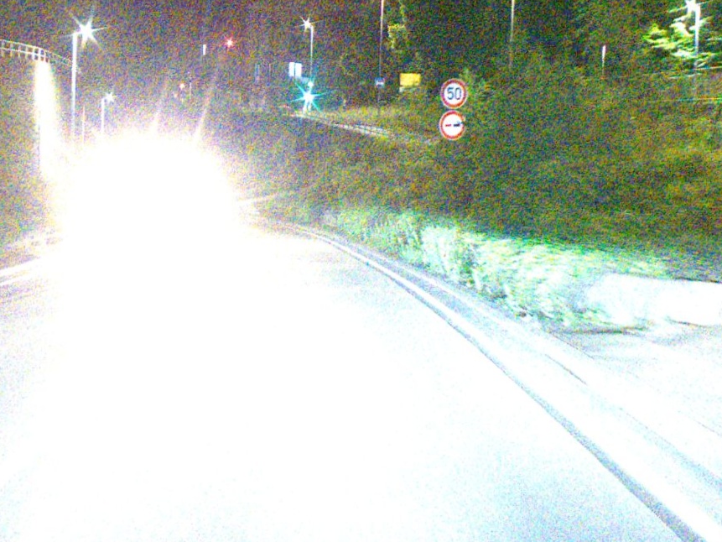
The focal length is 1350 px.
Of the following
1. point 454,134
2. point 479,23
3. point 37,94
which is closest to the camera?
point 454,134

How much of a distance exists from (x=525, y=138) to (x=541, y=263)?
307 cm

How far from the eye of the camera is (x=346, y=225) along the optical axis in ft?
146

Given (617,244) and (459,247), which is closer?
(617,244)

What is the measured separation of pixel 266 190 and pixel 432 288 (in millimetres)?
55630

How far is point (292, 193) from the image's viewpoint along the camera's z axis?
6749cm

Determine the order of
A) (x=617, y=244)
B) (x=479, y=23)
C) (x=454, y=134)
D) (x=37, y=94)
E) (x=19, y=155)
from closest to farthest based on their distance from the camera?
(x=617, y=244) → (x=454, y=134) → (x=19, y=155) → (x=37, y=94) → (x=479, y=23)

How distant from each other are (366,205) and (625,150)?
75.1 ft

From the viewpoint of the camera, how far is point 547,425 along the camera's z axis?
896 cm

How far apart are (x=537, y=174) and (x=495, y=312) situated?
82.0 inches

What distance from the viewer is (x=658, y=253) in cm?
1418

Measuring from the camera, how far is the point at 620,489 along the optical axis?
23.4 feet

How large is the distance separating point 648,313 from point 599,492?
7100 mm

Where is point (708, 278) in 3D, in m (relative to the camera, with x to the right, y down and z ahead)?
(3.48, 0.07, 13.58)

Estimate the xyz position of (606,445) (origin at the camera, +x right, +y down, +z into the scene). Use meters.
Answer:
(1.50, 1.00, 8.29)

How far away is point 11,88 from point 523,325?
78.3 feet

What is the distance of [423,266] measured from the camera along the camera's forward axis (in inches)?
993

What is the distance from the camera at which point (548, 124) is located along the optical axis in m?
20.0

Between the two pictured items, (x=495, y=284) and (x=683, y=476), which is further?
(x=495, y=284)

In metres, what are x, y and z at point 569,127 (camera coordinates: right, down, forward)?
(2.97, -1.93, 19.13)

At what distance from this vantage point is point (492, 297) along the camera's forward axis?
699 inches

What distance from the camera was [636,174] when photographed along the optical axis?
55.6ft

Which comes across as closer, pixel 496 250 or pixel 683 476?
pixel 683 476
